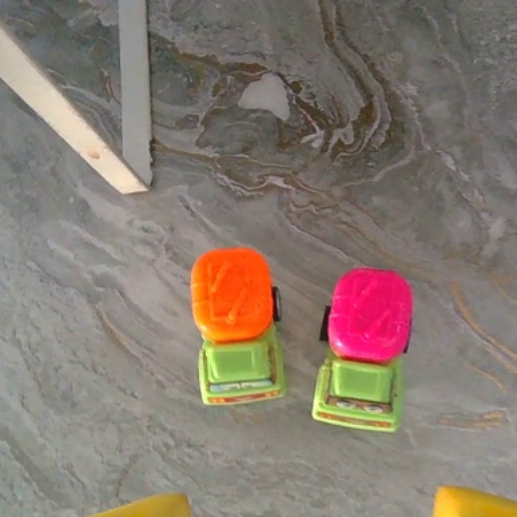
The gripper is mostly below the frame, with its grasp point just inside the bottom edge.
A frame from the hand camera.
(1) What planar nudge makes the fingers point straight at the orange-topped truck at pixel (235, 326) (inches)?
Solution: left: 0.9, up: 0.0
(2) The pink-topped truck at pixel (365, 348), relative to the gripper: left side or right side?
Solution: right
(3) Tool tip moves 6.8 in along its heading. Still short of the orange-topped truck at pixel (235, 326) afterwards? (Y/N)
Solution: N.
